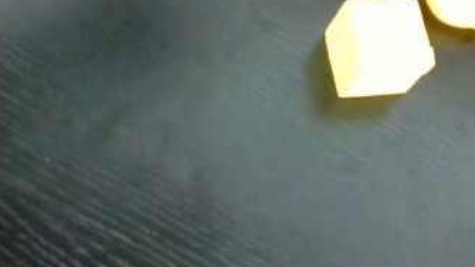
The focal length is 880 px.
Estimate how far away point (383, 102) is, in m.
0.44
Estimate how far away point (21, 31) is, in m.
0.41
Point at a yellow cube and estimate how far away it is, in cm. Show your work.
Position in the image: (380, 51)
Edges: (327, 50), (429, 42)
Span in the image = sqrt((429 - 327)**2 + (50 - 42)**2) = 102 px
Physical span ~ 5.1 cm
Depth = focal length * physical span / span in the image = 880 * 5.1 / 102 = 44.0 cm
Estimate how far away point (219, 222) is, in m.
0.40
